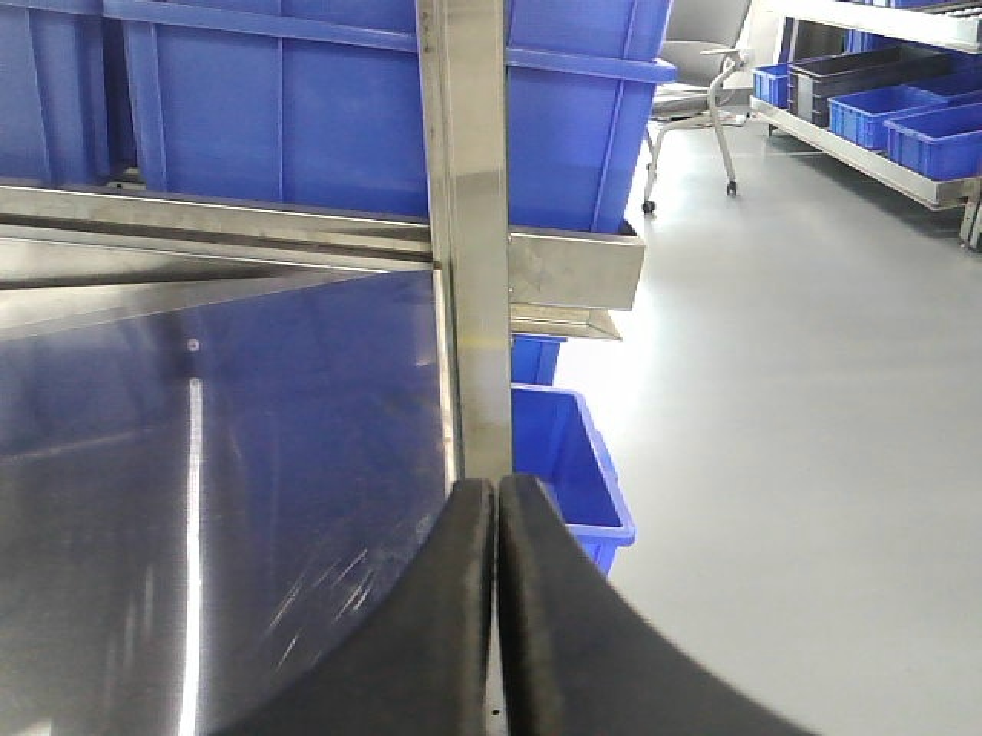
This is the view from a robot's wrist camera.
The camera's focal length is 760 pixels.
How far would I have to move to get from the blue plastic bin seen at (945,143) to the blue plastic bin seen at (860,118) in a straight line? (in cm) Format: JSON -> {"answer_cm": 55.3}
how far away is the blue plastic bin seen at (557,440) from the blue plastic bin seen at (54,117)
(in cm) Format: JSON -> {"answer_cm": 84.5}
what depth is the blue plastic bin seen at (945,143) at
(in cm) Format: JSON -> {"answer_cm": 272.6}
